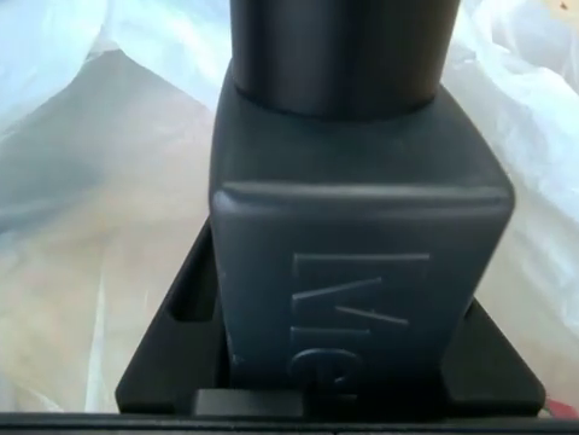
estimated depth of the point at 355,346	63 mm
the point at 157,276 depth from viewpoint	166 mm
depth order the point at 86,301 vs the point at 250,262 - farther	The point at 86,301
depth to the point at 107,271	169 mm
